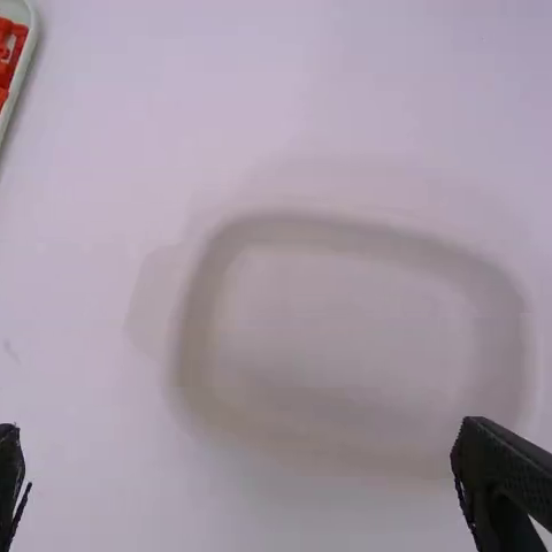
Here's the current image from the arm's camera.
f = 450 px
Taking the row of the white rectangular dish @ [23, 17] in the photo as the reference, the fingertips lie below it.
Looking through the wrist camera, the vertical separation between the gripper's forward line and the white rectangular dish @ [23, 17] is 4.1 inches up.
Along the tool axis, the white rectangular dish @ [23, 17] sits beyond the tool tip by 12.1 inches.
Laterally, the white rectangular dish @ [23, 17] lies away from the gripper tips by 6.3 inches left.
